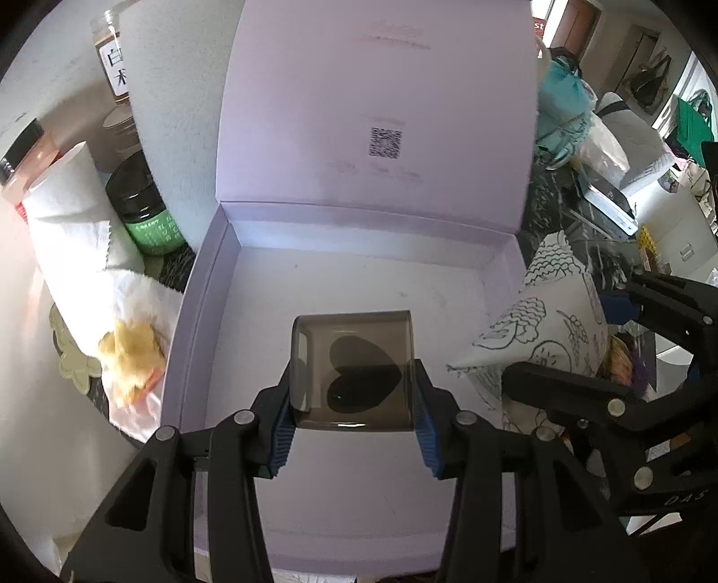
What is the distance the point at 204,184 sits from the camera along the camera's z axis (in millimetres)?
166

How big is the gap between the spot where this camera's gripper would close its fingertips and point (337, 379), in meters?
0.041

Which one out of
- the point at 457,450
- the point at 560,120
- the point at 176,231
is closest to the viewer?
the point at 457,450

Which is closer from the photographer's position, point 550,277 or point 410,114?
point 550,277

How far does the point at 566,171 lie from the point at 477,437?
53.2cm

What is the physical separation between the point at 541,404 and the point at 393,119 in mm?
174

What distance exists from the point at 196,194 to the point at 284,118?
0.082m

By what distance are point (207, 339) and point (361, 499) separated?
152mm

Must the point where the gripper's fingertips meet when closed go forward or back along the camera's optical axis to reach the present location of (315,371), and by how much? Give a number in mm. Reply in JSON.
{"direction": "back", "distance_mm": 39}

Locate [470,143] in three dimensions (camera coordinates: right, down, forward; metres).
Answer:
(0.078, -0.099, 0.157)

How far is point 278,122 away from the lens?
150 mm

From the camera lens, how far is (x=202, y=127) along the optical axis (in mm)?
144

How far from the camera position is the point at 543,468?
1.93 inches

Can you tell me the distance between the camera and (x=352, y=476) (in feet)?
0.506

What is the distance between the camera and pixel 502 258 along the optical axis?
19.8 centimetres

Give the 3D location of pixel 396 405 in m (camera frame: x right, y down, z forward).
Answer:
(0.014, 0.040, 0.088)

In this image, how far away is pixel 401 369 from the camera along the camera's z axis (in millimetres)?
91

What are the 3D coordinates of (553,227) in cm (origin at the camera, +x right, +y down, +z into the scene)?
(25.6, -8.1, 28.4)

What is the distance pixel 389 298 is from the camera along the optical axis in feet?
0.700

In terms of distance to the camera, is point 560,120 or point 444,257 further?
point 560,120

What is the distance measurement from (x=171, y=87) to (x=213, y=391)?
8.61 inches

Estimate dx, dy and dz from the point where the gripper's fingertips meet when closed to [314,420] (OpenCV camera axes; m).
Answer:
(-0.014, 0.011, -0.043)

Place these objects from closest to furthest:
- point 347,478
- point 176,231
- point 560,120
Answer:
point 347,478 → point 176,231 → point 560,120

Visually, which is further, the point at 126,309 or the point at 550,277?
the point at 126,309

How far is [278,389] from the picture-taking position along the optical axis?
0.302ft

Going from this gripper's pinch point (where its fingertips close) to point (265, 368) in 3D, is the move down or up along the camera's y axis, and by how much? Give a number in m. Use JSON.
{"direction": "down", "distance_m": 0.021}

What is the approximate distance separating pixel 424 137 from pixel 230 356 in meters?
0.201
